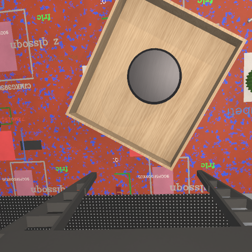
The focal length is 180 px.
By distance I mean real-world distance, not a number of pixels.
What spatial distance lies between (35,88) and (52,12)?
0.14 m

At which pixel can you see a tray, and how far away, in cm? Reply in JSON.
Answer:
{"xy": [112, 93], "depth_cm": 32.2}

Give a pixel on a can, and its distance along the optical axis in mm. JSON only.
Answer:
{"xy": [154, 76], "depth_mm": 269}

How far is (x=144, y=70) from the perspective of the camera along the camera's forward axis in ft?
0.89

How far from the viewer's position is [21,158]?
14.94 inches

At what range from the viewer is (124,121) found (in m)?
0.32

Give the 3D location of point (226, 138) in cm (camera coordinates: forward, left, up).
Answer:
(29.2, -17.7, -2.2)

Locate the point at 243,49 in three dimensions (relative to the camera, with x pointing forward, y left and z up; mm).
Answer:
(270, -192, 126)

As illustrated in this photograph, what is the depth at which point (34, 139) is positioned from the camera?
36.8 cm

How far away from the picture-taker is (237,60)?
0.27 m

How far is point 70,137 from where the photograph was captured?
352 millimetres

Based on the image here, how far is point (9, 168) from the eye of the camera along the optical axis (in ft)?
1.27

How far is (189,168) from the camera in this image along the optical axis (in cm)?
31.2
